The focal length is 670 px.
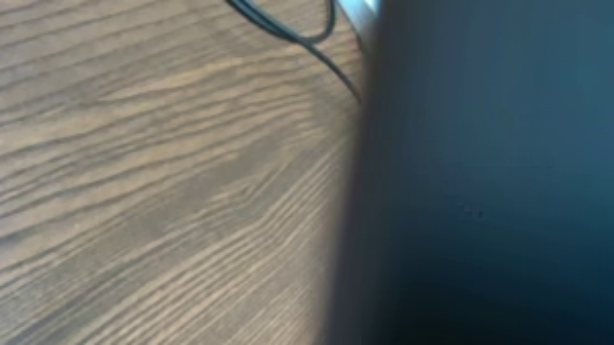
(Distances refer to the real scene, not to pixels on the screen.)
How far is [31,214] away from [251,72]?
186 mm

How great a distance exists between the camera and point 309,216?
1.415 ft

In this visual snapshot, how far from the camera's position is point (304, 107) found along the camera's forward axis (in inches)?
18.72

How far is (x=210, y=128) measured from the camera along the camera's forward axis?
15.44 inches

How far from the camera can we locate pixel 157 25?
390 mm

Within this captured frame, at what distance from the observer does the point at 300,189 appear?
0.437 metres

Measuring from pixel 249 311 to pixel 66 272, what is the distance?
102 millimetres

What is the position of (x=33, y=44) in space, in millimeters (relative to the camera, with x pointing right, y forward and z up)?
(-118, 323, 56)

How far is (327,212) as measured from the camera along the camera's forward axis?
45.0 cm

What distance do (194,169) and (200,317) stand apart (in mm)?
80

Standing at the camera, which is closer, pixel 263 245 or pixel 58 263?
pixel 58 263

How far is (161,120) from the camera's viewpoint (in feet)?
1.200

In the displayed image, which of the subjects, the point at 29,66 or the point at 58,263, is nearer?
the point at 58,263

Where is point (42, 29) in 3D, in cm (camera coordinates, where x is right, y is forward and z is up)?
(-11.7, 33.0, 6.4)

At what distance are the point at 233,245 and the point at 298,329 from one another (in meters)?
0.063

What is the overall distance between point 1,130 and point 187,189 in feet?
0.309

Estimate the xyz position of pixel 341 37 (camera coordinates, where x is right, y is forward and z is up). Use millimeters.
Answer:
(30, 553, 110)

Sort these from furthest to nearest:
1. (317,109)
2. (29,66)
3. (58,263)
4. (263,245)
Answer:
(317,109) > (263,245) > (29,66) > (58,263)

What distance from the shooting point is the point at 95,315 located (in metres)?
0.295

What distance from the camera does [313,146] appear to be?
46.5cm

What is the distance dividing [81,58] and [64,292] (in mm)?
115

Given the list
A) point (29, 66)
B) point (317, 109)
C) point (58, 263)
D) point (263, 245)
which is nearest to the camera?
point (58, 263)
